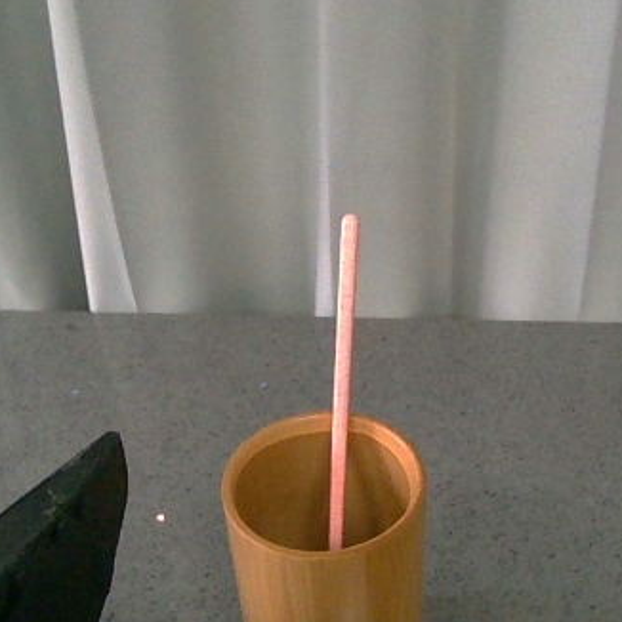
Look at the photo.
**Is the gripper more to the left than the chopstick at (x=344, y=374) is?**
No.

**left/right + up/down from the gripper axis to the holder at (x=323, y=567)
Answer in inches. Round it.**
You'd move 1 inch left and 6 inches down.

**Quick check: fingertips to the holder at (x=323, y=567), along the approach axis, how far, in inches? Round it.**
4 inches from the fingertips.

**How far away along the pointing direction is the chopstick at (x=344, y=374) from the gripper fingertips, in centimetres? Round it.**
Approx. 19 centimetres.

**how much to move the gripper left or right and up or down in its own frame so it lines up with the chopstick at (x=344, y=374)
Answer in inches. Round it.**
Move 1 inch left and 5 inches down.

